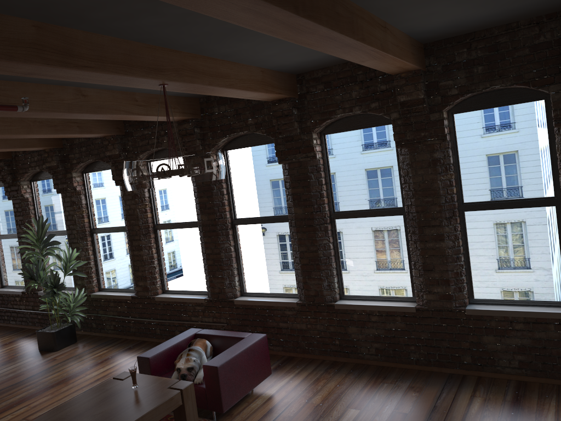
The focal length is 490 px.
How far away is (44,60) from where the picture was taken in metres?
2.90

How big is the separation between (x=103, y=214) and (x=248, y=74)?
14.2 feet

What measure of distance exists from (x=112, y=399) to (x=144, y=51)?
9.59ft

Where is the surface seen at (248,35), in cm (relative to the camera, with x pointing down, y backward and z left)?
(-118, -375, 24)

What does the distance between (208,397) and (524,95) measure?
4136 mm

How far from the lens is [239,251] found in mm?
6542

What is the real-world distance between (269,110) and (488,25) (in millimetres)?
2525

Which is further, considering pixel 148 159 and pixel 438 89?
pixel 438 89

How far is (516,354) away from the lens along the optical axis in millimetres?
4730

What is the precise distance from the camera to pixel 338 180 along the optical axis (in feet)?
18.8

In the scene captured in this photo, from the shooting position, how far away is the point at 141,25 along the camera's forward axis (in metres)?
3.20

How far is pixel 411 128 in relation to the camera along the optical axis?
4989 millimetres

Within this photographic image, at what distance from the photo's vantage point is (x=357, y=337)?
5583 millimetres

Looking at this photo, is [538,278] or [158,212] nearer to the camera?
[538,278]

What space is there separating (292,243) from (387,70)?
2.44 metres

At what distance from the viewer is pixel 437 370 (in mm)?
5123

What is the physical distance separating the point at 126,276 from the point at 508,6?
6428mm

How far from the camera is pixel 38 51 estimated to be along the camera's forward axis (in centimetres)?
288

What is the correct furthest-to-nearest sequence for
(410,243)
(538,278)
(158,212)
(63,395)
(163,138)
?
(158,212)
(163,138)
(63,395)
(410,243)
(538,278)

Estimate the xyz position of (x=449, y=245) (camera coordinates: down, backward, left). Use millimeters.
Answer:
(586, -4972, -1731)

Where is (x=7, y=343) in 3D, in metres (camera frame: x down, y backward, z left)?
(2.61, -8.14, 4.57)

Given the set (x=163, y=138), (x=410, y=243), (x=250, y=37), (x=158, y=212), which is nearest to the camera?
(x=250, y=37)

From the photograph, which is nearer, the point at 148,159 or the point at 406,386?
the point at 148,159
